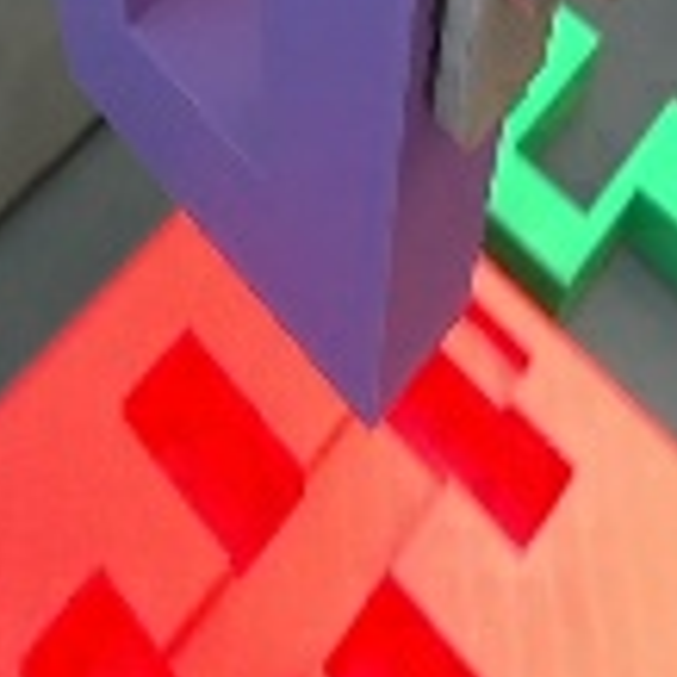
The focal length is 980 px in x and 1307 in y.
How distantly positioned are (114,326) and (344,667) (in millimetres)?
128

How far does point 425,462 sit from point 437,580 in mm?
59

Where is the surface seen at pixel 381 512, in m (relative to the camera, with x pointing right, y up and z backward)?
(0.016, -0.046, -0.358)

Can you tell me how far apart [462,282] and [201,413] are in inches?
8.69

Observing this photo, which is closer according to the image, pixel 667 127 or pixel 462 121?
pixel 462 121

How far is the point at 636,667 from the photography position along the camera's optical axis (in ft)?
1.083

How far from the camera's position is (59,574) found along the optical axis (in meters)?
0.338

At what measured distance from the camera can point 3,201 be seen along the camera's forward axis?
0.449 m

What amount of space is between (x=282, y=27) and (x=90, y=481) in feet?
0.731

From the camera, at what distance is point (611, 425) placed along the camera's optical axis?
0.362 meters

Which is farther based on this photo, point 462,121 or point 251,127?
point 251,127

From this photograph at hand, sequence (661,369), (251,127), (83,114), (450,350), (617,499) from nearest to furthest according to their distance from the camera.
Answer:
(251,127)
(617,499)
(450,350)
(661,369)
(83,114)

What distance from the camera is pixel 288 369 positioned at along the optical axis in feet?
1.210

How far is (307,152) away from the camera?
0.560ft

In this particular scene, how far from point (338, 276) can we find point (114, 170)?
0.308m

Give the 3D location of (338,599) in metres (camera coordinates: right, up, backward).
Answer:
(0.000, -0.067, -0.346)

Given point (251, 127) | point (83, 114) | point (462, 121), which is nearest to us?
point (462, 121)

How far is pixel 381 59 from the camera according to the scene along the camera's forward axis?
0.458 feet

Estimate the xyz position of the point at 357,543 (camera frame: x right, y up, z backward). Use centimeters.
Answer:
(0.7, -5.4, -35.4)

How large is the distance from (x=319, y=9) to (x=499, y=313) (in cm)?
24.4

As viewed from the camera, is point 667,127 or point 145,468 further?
point 667,127

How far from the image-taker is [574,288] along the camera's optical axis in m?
0.428

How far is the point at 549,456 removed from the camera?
0.387 m
